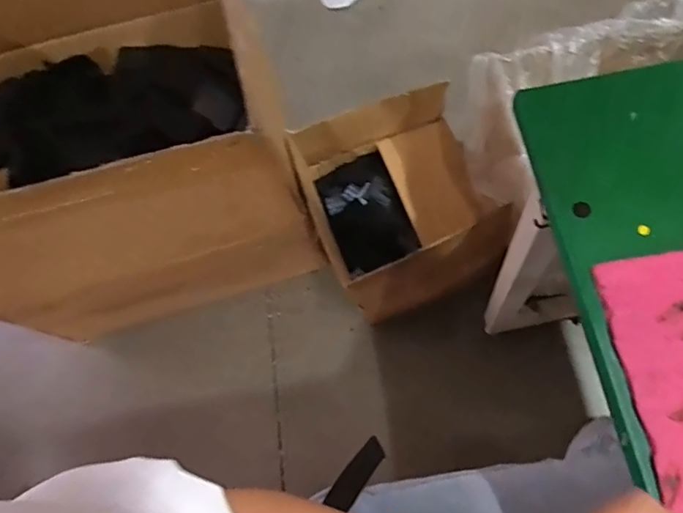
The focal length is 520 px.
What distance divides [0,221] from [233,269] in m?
0.41

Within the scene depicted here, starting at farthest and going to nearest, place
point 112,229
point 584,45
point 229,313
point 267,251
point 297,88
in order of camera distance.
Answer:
point 297,88
point 229,313
point 267,251
point 112,229
point 584,45

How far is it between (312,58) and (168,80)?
1.235ft

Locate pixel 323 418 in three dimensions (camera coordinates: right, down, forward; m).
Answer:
(-0.031, 0.331, 1.103)

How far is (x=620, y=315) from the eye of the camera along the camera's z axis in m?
0.29

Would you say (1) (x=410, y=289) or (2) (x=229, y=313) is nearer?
(1) (x=410, y=289)

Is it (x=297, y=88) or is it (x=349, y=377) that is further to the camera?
(x=297, y=88)

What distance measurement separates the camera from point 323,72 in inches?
56.56

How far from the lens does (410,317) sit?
3.678ft

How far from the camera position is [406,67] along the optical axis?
1467 mm

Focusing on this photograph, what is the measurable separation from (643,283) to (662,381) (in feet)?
0.19

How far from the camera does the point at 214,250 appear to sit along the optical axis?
3.275 feet

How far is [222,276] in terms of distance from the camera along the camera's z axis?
1.08 metres

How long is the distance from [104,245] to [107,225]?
5.7 centimetres

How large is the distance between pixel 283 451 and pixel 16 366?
81.8cm

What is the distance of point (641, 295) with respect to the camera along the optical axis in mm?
288

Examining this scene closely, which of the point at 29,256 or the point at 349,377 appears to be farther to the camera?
the point at 349,377

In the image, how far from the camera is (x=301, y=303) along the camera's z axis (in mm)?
1165

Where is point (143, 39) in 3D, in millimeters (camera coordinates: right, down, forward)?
(-386, -432, 1122)

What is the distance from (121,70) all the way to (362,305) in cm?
68.8

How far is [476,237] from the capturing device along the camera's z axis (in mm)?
892

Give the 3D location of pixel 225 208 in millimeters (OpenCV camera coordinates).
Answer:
(-179, -77, 877)

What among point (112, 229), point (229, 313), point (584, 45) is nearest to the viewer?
point (584, 45)
